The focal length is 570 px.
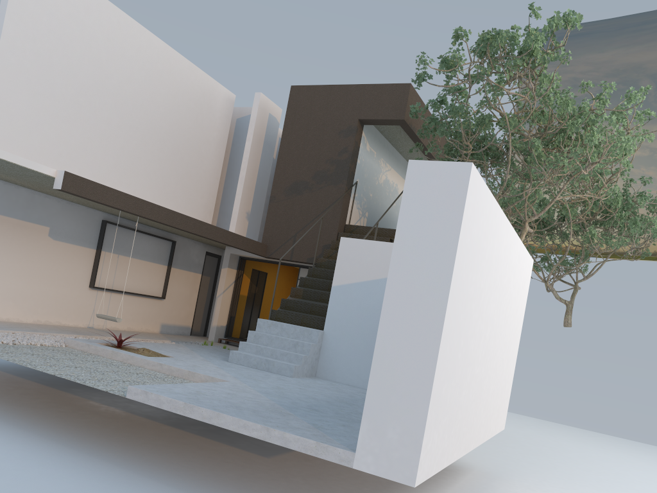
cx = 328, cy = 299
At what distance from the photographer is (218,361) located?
28.2 feet

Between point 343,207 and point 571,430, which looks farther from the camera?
point 571,430

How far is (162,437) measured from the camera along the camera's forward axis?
6.55 metres

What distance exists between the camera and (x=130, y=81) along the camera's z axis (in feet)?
35.0

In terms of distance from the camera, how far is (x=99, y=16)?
9.87 meters

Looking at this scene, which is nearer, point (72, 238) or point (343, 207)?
point (72, 238)

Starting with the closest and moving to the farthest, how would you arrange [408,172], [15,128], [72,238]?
[408,172] < [15,128] < [72,238]

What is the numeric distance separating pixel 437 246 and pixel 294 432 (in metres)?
1.85

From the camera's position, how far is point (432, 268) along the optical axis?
4128mm

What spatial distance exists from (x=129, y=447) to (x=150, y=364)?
155 centimetres

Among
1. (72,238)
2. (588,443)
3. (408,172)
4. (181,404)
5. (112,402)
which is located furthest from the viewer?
(588,443)

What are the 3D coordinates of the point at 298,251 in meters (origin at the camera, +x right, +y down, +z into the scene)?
(-0.63, -1.01, 11.75)

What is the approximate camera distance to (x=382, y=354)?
166 inches

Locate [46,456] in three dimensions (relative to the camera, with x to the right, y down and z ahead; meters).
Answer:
(-2.58, 1.43, 5.18)

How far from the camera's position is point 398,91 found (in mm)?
11157

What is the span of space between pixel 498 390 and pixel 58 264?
763 cm

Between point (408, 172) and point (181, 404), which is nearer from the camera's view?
point (408, 172)

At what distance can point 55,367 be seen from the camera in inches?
242

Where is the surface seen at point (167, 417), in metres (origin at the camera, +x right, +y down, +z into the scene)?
(-2.16, 1.58, 7.60)

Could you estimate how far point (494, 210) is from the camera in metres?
5.02

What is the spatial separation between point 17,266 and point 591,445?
467 inches

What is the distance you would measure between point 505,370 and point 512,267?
4.70ft

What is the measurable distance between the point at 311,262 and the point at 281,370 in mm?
3756
